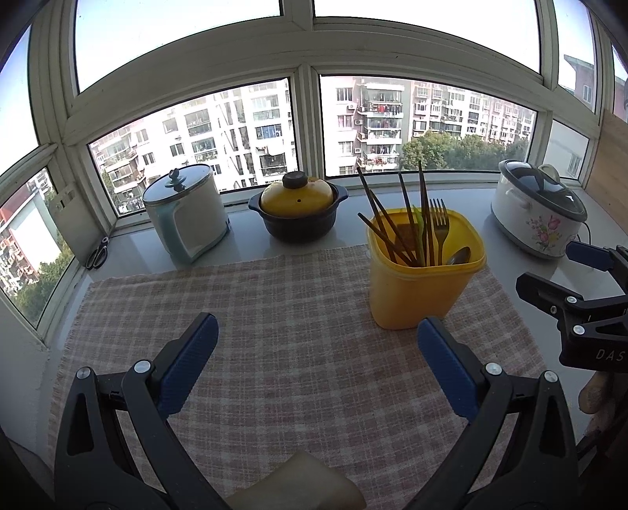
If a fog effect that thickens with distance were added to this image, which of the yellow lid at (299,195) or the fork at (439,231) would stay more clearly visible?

the fork

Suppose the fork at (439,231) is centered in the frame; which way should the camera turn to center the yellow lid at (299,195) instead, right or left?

left

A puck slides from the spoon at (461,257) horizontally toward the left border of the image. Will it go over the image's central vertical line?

yes

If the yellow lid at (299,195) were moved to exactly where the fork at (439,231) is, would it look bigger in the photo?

yes

